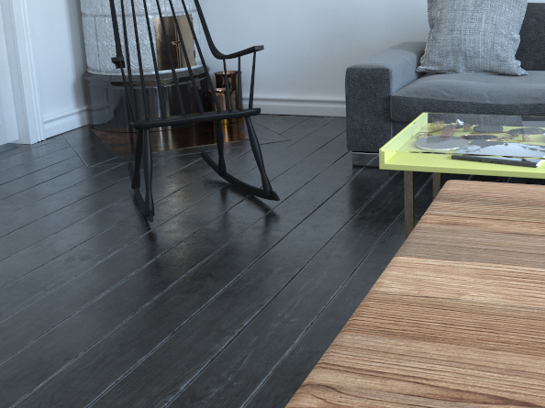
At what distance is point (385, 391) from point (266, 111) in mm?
4707

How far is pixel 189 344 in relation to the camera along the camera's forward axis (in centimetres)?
220

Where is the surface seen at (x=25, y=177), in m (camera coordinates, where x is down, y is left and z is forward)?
(-0.13, 1.17, 3.98)

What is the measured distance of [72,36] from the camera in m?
4.96

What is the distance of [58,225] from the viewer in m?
3.25

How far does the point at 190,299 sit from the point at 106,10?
2.70 meters

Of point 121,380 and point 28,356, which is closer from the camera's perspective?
point 121,380

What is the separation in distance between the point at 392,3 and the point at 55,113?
2091 millimetres

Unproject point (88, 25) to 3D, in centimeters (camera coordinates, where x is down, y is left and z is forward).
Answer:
(-105, 107, 481)

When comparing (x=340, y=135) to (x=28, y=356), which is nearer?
(x=28, y=356)

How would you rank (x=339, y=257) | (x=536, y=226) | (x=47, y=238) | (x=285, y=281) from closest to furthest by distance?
(x=536, y=226) → (x=285, y=281) → (x=339, y=257) → (x=47, y=238)

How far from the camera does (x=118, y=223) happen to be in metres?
3.23

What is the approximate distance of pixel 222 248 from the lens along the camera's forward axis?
2.88 metres

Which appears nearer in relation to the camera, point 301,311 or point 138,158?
point 301,311

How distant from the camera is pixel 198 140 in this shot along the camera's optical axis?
4546 mm

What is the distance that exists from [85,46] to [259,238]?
8.24 ft

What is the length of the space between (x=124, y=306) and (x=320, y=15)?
2.92 metres

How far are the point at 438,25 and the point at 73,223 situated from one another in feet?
6.60

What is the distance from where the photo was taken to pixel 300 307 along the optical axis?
2374 mm

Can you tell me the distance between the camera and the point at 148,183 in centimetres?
316

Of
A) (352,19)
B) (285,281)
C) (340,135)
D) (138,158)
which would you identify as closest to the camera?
(285,281)

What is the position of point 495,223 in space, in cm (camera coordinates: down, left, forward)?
(2, -24, 85)

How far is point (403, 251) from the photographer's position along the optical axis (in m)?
0.79
